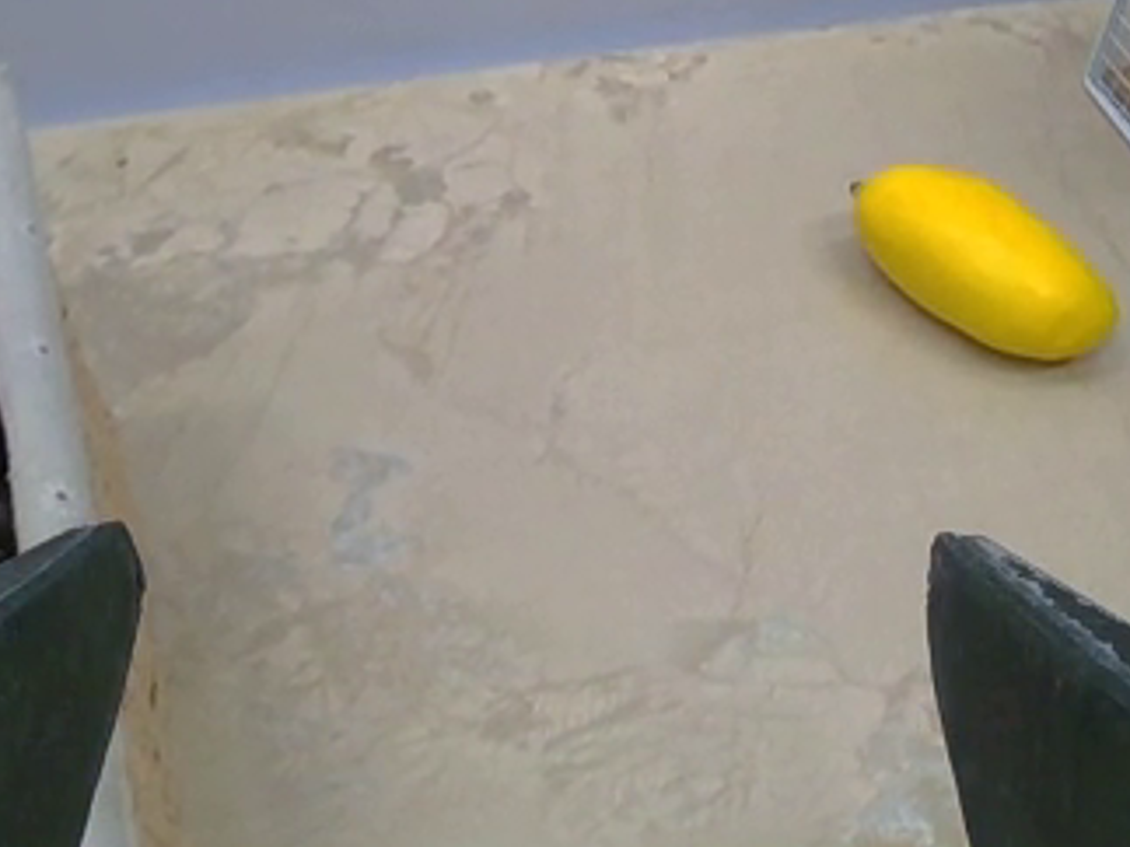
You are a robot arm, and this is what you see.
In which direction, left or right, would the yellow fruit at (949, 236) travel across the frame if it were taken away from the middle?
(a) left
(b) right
(b) right

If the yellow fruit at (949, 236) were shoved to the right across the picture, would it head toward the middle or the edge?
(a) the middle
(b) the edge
(b) the edge

